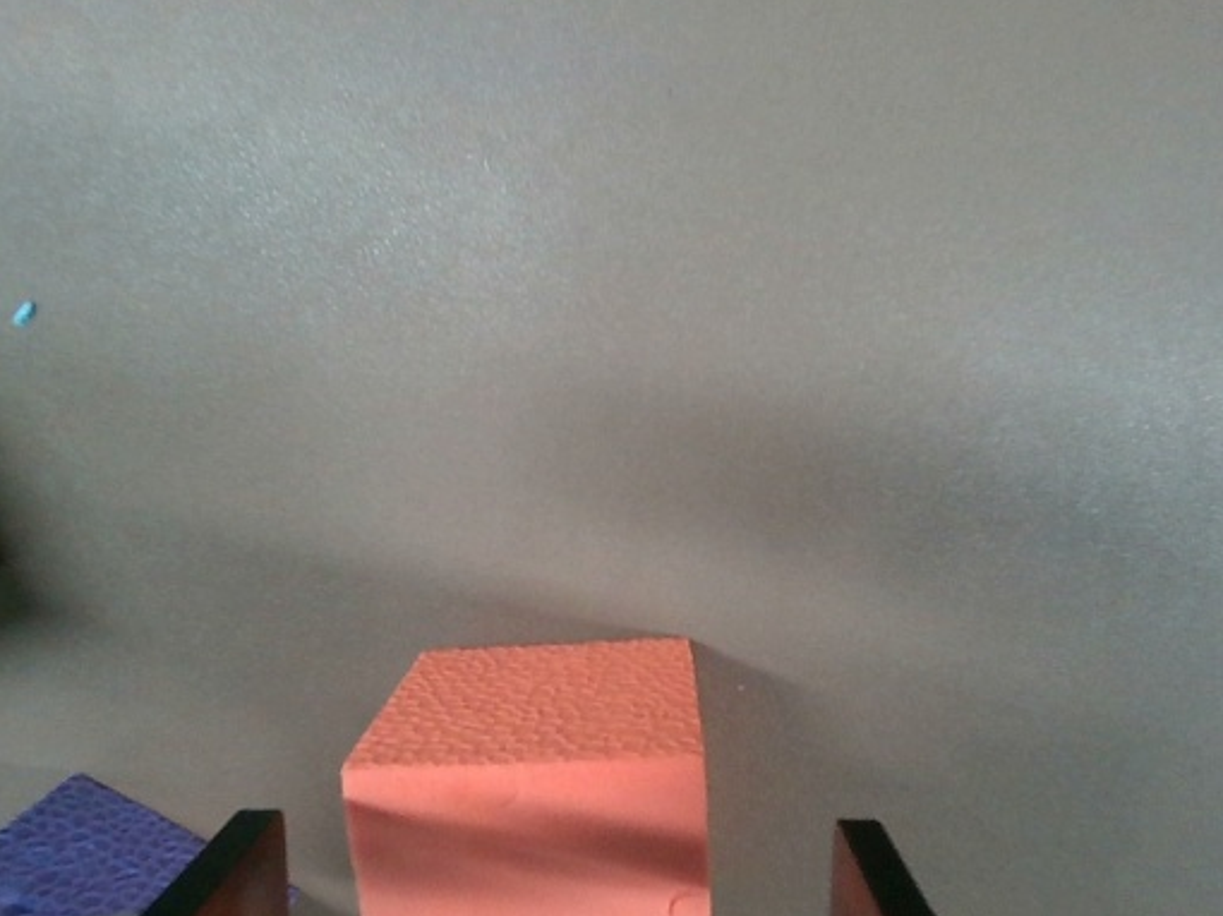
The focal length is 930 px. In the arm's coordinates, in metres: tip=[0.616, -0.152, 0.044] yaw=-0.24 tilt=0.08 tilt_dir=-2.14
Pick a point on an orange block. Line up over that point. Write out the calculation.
Orange block: pixel (528, 878)
Where the gripper would land: (560, 865)
Offset right in the picture ≈ -0.004 m
Offset up in the picture ≈ 0.007 m
Picture right, in the arm's axes = (cos(yaw), sin(yaw)) = (cos(-0.24), sin(-0.24)) = (0.971, -0.238)
Picture up, in the arm's axes = (-sin(yaw), cos(yaw)) = (0.238, 0.971)
Move = offset right × picture right + offset up × picture up = -0.004 × (0.971, -0.238) + 0.007 × (0.238, 0.971) = (-0.002, 0.008) m
Target = tip + move = (0.616, -0.152) + (-0.002, 0.008) = (0.614, -0.144) m
Distance to move = √((-0.002)² + 0.008²) = 0.008 m
Lined up before the move (within 0.02 m)? 0.008 < 0.02, so yes
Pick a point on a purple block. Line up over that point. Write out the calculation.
Purple block: pixel (25, 878)
Where the gripper would land: (560, 865)
Offset right in the picture ≈ -0.108 m
Offset up in the picture ≈ -0.011 m
Picture right, in the arm's axes = (cos(yaw), sin(yaw)) = (cos(-0.24), sin(-0.24)) = (0.971, -0.238)
Picture up, in the arm's axes = (-sin(yaw), cos(yaw)) = (0.238, 0.971)
Move = offset right × picture right + offset up × picture up = -0.108 × (0.971, -0.238) + (-0.011) × (0.238, 0.971) = (-0.107, 0.015) m
Target = tip + move = (0.616, -0.152) + (-0.107, 0.015) = (0.509, -0.137) m
Distance to move = √((-0.107)² + 0.015²) = 0.108 m
Lined up before the move (within 0.02 m)? 0.108 ≥ 0.02, so no
